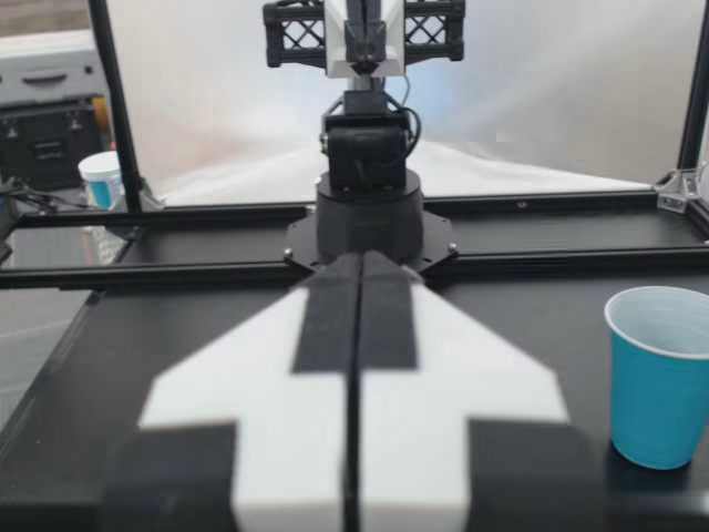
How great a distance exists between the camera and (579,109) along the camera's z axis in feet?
3.188

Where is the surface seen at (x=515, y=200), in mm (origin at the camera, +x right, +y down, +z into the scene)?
(229, -107, 983)

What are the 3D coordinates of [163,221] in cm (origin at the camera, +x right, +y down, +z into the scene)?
(-25.9, -7.7, 97.6)

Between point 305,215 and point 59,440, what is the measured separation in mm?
494

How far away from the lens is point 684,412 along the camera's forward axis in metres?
0.503

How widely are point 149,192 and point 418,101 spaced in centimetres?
39.6

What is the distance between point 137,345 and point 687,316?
50.1 centimetres

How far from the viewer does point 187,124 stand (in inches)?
37.76

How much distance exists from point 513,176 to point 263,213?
14.43 inches

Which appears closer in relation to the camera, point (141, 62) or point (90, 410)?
point (90, 410)

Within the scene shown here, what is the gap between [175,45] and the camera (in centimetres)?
90.5

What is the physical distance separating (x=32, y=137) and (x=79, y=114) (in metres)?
0.223

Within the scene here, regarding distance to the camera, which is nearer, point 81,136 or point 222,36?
point 222,36

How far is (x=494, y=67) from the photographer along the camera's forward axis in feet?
3.145

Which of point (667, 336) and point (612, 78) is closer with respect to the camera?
point (667, 336)

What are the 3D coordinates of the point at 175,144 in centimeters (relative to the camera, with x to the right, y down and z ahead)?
(-24.0, -18.1, 96.6)

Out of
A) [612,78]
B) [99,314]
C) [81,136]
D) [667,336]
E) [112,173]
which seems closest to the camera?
[667,336]

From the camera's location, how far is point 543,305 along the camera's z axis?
758 millimetres

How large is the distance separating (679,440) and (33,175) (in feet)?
10.253

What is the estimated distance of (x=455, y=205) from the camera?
98.3 cm

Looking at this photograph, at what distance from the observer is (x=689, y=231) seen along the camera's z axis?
916 millimetres

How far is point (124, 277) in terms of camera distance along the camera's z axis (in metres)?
0.822

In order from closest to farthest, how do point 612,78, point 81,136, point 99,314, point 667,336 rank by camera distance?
point 667,336 < point 99,314 < point 612,78 < point 81,136
